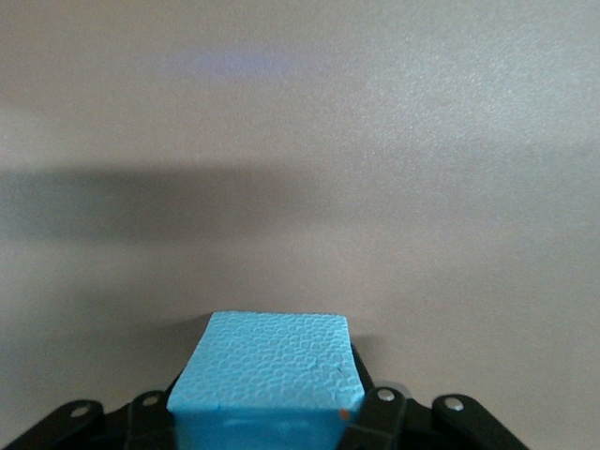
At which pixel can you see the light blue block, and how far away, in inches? (268, 379), 4.7 inches
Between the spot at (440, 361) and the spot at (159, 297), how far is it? approximately 5.0 inches
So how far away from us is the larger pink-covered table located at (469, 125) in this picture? larger pink-covered table not visible
